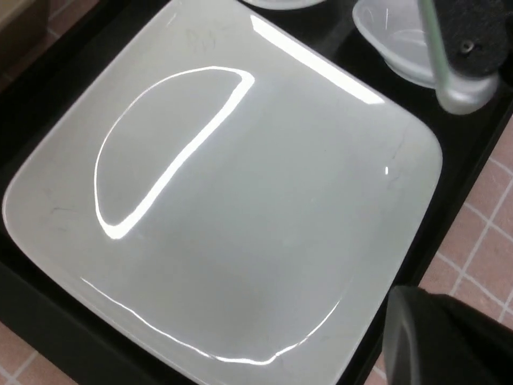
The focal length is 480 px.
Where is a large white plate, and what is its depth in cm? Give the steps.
Location: (218, 193)
Opposite edges: (135, 341), (319, 56)
Apparent size = √((319 − 135)² + (341 − 56)²) = 339 px
Physical size ≈ 24.2 cm
Depth = focal length × physical size / apparent size = 480 × 24.2 / 339 = 34.3 cm
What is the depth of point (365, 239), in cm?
33.6
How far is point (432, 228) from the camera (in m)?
0.35
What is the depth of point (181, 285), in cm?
30.7
